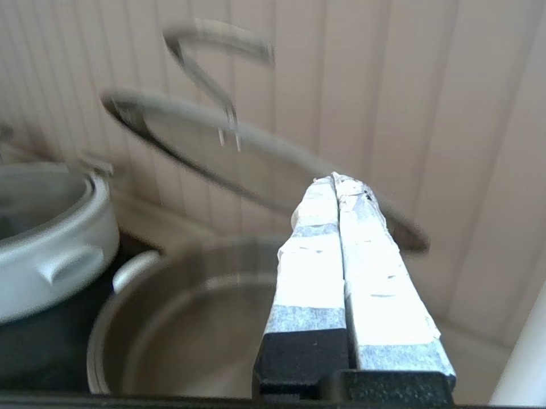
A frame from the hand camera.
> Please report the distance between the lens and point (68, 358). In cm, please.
51.3cm
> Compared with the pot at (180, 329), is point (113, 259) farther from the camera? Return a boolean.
True
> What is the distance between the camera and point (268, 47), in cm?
49.9cm
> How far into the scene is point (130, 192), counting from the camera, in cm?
86.7cm
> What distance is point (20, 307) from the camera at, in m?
0.567m
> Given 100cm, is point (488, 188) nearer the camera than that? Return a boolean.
True
